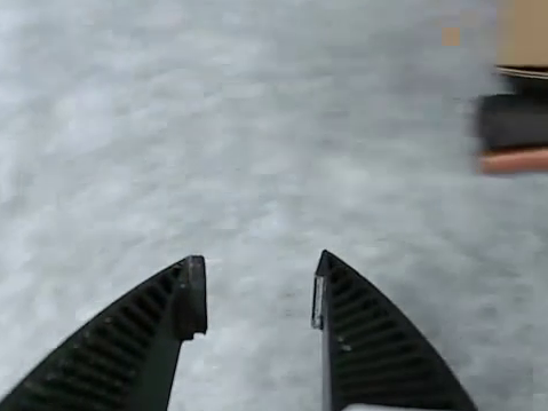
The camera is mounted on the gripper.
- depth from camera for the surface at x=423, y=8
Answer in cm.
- ~17.9 cm
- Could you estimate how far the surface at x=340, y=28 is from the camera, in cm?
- ~17.8 cm
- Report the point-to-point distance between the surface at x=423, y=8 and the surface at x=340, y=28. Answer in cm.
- ~2.8 cm
